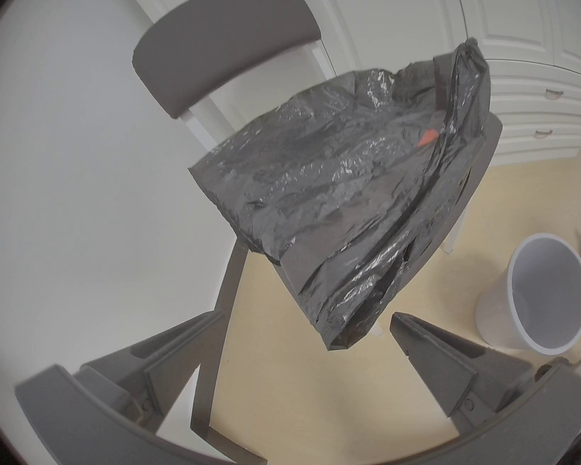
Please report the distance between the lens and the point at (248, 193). about 21.8 cm
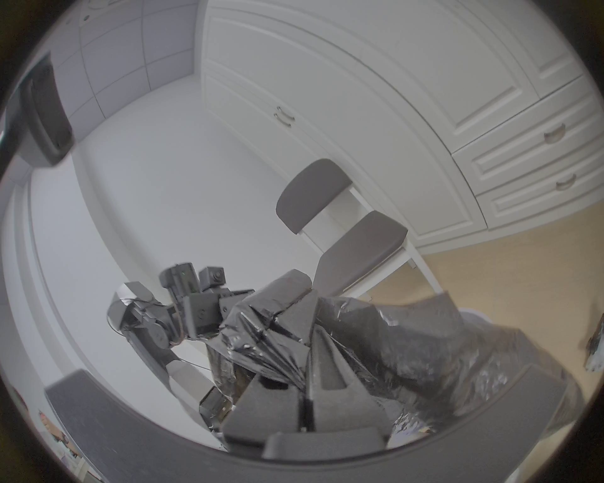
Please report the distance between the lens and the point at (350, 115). about 51.6 cm
